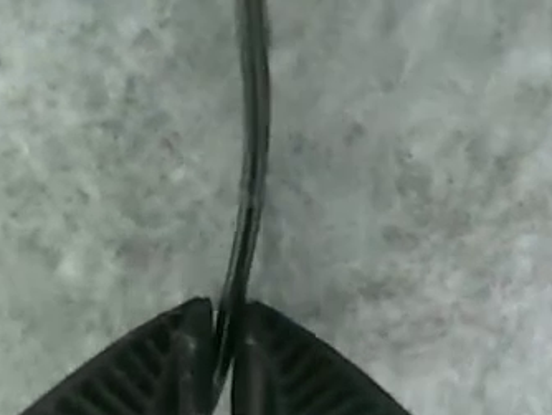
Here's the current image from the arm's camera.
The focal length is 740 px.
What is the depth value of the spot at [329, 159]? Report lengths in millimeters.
Estimated at 112 millimeters.

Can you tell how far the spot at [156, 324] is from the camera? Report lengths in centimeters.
Maybe 11.7 centimeters.

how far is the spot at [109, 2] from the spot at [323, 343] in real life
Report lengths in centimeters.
Around 5.8 centimeters, point to point.

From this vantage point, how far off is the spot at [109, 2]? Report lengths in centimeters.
About 10.3 centimeters.

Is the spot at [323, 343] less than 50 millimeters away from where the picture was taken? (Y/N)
N

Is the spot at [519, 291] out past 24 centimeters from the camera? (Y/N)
N

